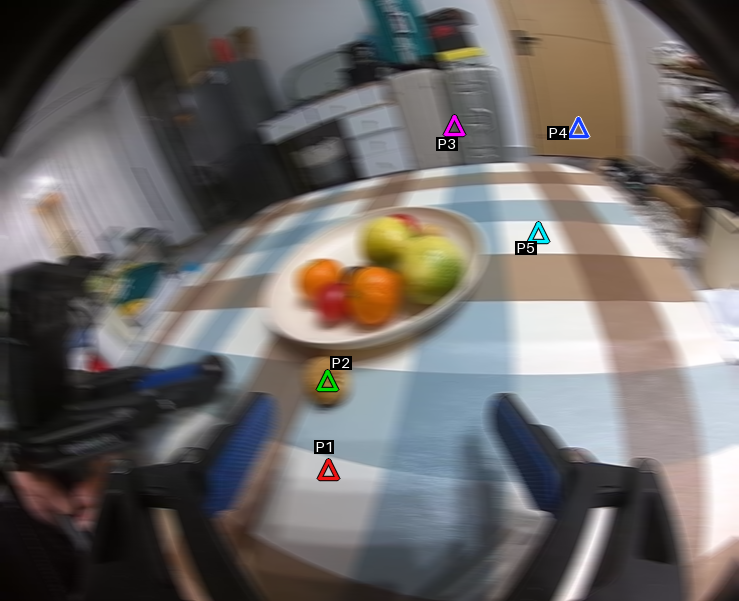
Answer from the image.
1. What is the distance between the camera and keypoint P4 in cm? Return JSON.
{"result_cm": 157.5}
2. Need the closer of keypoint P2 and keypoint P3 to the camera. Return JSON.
{"result": "keypoint P2"}
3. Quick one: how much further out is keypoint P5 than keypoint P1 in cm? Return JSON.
{"result_cm": 11.6}
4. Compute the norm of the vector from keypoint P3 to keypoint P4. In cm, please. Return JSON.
{"result_cm": 124.2}
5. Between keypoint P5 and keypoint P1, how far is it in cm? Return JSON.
{"result_cm": 30.5}
